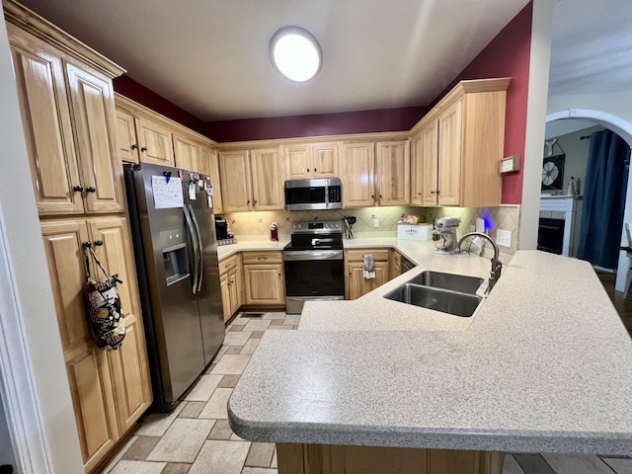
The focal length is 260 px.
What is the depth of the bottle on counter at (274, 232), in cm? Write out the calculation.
Endpoints: (273, 222), (274, 241)
Real size ≈ 27.5 cm
Apparent size = sqrt((274 - 273)^2 + (241 - 222)^2) = 19 px
Distance = focal length * real size / apparent size = 260 * 27.5 / 19 = 376.3 cm
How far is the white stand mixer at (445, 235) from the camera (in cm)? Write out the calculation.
Endpoints: (447, 217), (447, 253)
Real size ≈ 34.1 cm
Apparent size = 253 - 217 = 36 px
Distance = focal length * real size / apparent size = 260 * 34.1 / 36 = 246.3 cm
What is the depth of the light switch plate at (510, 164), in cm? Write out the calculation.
Endpoints: (500, 164), (520, 164)
Real size ≈ 14.4 cm
Apparent size = 520 - 500 = 20 px
Distance = focal length * real size / apparent size = 260 * 14.4 / 20 = 187.2 cm
